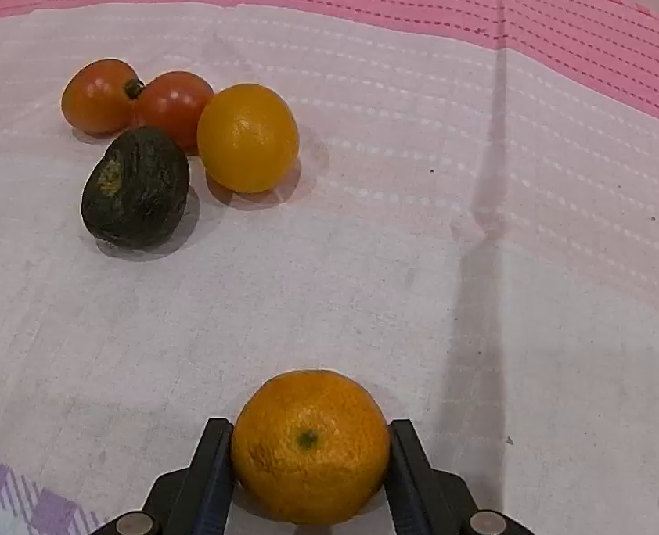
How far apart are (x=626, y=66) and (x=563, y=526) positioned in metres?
0.26

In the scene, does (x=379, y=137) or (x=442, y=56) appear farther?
(x=442, y=56)

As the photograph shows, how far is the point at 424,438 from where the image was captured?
0.405 feet

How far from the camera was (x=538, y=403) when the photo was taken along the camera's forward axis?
12.9cm

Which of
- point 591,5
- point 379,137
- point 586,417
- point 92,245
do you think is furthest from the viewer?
point 591,5

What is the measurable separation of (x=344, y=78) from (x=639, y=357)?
16.2cm

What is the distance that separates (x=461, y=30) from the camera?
0.760 feet

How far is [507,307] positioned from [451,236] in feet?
0.10

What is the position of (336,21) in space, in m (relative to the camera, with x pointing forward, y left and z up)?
(0.231, -0.005, 0.129)

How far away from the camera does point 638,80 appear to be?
0.23m

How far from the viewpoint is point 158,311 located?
141 mm

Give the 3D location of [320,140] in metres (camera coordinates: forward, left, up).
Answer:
(0.181, 0.003, 0.049)

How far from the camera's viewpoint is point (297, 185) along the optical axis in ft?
0.55

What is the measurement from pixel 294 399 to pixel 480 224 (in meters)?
0.10

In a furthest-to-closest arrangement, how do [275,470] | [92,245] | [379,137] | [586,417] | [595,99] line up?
1. [595,99]
2. [379,137]
3. [92,245]
4. [586,417]
5. [275,470]

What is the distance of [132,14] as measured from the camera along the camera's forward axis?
240mm

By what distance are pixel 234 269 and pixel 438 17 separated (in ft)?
0.62

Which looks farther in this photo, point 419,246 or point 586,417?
point 419,246

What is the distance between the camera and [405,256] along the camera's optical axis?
0.15m

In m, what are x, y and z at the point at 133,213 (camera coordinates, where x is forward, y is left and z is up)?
(0.139, 0.059, 0.017)

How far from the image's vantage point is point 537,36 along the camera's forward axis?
23.7 cm

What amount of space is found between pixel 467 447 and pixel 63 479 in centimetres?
11.4
